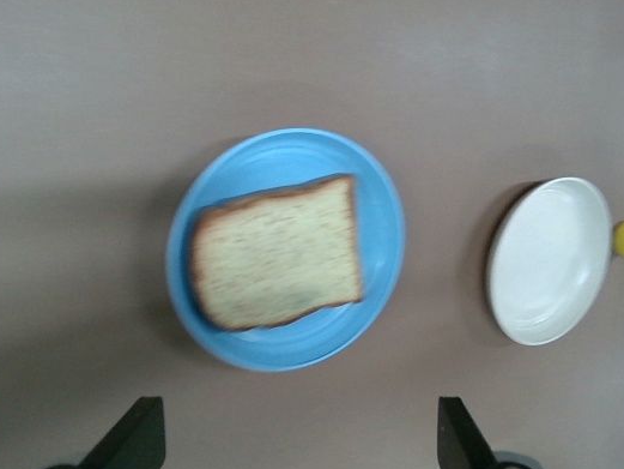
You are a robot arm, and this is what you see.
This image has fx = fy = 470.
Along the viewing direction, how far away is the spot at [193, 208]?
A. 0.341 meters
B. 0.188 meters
A
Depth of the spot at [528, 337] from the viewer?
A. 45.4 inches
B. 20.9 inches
B
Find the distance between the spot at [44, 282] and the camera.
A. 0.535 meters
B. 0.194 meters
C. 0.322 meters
C
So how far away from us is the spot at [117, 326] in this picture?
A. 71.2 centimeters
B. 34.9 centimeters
B
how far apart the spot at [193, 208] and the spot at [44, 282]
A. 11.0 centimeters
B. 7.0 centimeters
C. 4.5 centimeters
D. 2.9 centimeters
A
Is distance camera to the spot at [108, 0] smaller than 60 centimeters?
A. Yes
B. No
A
